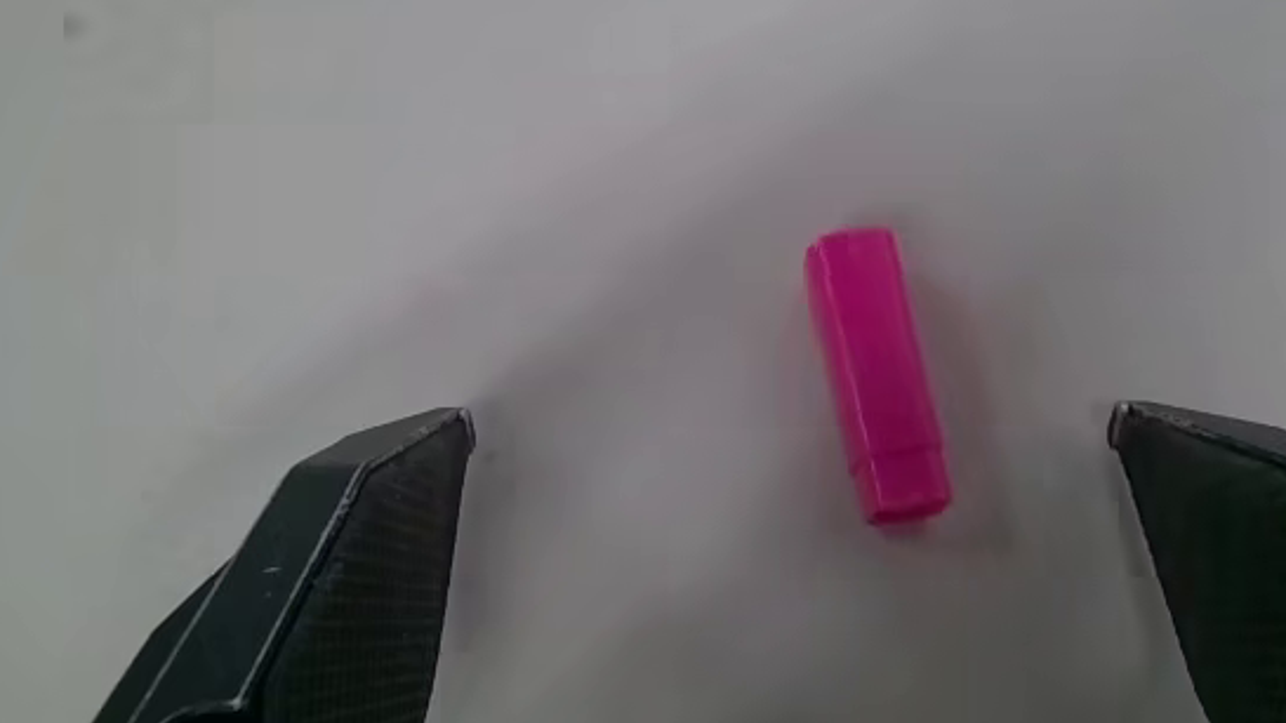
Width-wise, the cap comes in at 10 mm.
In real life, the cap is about 33 mm long.
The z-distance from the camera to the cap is 99 mm.
